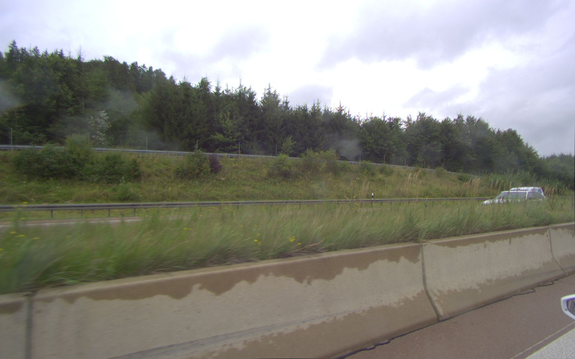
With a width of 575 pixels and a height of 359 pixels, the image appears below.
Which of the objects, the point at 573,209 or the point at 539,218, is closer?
the point at 539,218

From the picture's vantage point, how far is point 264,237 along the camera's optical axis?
2.81 meters

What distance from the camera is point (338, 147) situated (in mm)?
50643

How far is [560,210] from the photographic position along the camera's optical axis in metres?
6.29

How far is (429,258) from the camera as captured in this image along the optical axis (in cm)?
349

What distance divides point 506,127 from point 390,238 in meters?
91.5

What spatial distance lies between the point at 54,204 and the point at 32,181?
6.93 m

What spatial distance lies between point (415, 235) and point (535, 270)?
278 cm

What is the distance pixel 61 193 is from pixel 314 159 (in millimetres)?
25398

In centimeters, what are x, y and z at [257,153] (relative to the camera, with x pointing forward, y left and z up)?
(3673, 398, 332)

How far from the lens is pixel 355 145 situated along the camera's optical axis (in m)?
53.6

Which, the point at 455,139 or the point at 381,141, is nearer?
the point at 381,141

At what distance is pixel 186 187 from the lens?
25632 millimetres

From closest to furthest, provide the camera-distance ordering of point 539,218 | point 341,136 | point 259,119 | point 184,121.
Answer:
point 539,218
point 184,121
point 259,119
point 341,136

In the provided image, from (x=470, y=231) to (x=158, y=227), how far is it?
4.20m

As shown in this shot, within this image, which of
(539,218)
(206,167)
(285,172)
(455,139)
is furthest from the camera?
(455,139)

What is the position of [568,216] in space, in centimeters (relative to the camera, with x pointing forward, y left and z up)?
(611, -578, -69)

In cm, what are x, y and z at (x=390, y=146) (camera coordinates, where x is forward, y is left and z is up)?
(5618, -1912, 653)

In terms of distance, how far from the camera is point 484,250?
13.6ft

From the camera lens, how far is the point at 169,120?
37.7 m

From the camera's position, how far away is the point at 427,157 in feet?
206

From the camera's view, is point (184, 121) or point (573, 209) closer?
point (573, 209)

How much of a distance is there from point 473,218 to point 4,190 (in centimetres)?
2583
